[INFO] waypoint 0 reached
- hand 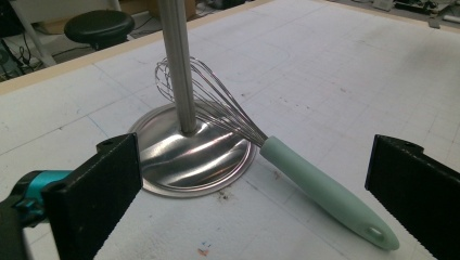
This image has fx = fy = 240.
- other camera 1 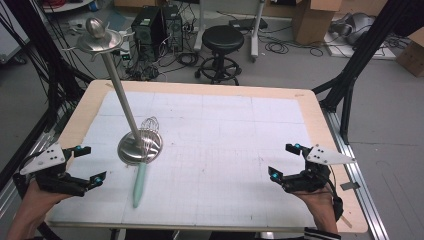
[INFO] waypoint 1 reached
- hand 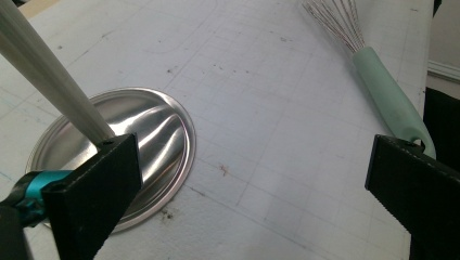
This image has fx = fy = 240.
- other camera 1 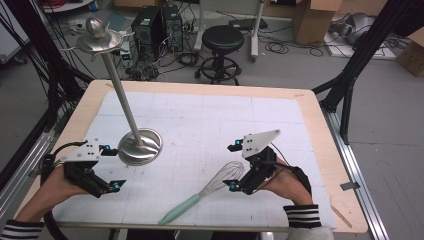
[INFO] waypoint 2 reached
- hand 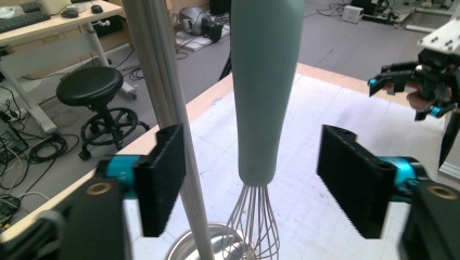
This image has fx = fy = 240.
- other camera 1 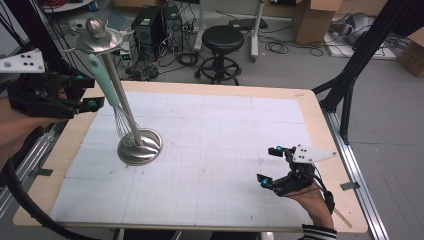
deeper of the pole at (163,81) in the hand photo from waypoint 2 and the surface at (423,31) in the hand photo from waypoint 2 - the surface at (423,31) in the hand photo from waypoint 2
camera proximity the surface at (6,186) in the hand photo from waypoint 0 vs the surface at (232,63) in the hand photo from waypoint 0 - the surface at (6,186) in the hand photo from waypoint 0
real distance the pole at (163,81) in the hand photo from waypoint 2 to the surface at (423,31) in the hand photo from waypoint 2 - 130.8 inches
